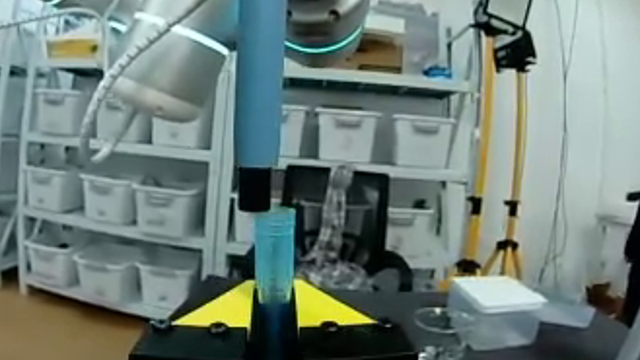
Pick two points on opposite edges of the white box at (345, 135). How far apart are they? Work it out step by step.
True size ≈ 24.6 cm
Endpoints: (320, 134), (374, 137)
Size in pixels = √((374 − 320)² + (137 − 134)²) = 54 px
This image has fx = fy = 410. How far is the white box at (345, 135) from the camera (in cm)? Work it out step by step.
Distance from the camera = focal length × true size / size in pixels = 410 × 24.6 / 54 = 186.8 cm
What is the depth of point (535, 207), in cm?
214.3
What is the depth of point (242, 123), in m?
0.091
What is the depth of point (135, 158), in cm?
236.8
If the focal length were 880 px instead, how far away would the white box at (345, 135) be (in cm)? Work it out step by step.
Distance from the camera = focal length × true size / size in pixels = 880 × 24.6 / 54 = 400.9 cm
